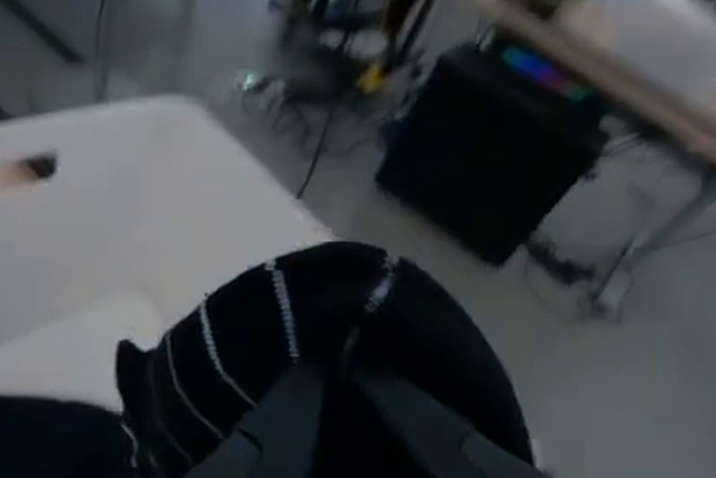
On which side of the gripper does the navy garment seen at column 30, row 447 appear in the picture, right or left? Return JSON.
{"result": "left"}
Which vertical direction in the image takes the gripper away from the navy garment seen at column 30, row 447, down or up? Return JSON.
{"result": "up"}
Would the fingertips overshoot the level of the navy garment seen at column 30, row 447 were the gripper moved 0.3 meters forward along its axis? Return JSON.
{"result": true}
